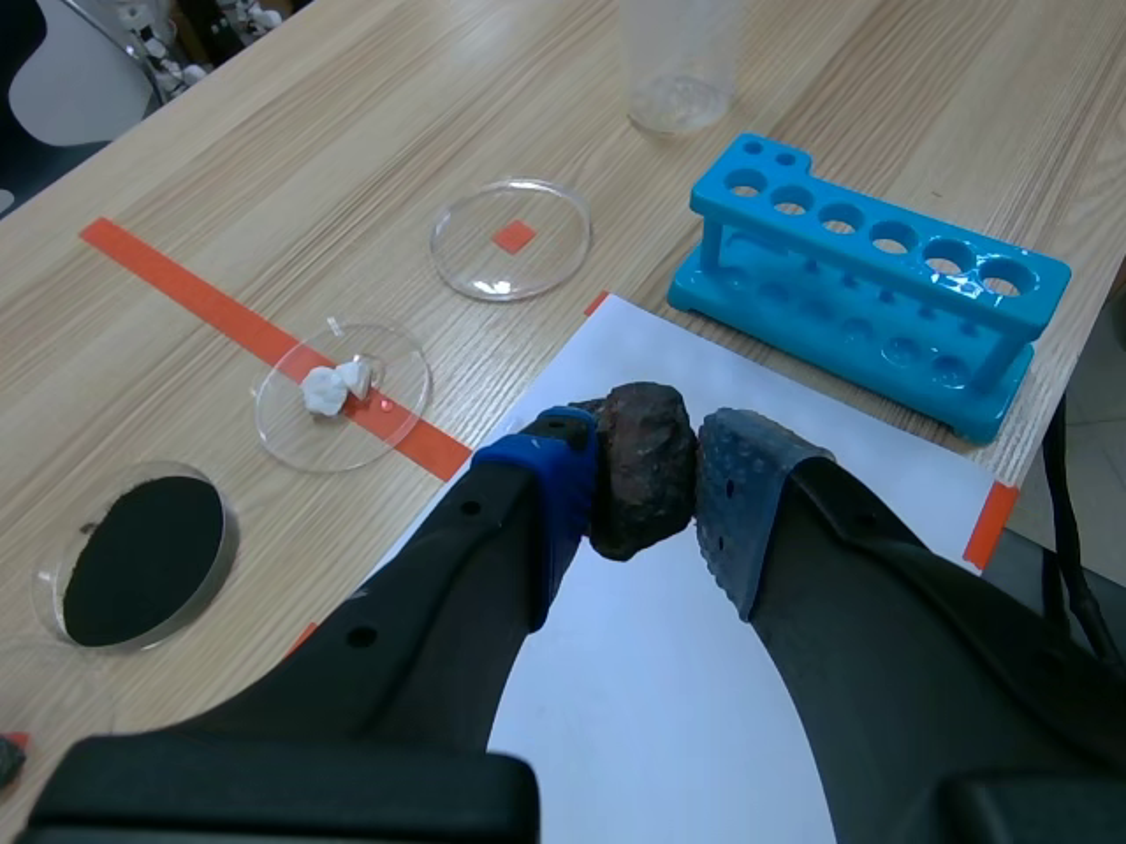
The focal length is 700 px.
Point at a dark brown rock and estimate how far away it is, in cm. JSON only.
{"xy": [646, 438], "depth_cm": 12.6}
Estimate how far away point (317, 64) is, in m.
0.52
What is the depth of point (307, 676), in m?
0.07
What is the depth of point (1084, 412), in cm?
118.7
